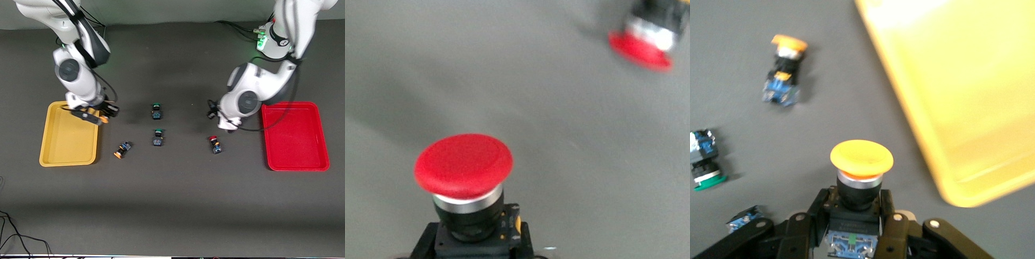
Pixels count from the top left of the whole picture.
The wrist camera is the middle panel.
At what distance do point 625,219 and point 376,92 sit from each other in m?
0.226

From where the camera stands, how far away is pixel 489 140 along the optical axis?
5.30 inches

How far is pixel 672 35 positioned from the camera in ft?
0.529

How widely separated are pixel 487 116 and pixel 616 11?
10.7cm

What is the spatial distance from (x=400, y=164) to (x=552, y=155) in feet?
0.415

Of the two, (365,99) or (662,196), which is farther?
(662,196)

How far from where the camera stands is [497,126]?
22.7 centimetres

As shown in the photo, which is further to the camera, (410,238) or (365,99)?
(410,238)

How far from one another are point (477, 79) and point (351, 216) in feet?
0.649

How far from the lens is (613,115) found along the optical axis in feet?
0.710

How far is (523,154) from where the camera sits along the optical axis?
238mm

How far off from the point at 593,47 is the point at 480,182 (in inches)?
4.87

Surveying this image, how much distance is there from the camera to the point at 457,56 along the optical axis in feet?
0.664

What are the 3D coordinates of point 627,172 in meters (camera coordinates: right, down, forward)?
(0.084, 0.033, 0.240)

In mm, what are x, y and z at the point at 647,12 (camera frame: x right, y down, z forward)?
(64, -58, 156)

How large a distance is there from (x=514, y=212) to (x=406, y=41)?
5.27 inches

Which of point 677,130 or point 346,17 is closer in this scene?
point 346,17

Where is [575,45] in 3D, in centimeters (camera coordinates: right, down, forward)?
(3.6, -5.2, 19.4)

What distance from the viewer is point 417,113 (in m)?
0.227

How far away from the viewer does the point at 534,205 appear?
263 mm

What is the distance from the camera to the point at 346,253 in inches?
12.64

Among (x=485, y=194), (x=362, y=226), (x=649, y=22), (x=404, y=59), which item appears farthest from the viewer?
(x=362, y=226)

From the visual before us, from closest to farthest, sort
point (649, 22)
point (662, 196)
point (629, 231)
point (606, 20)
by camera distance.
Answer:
point (649, 22) < point (606, 20) < point (662, 196) < point (629, 231)
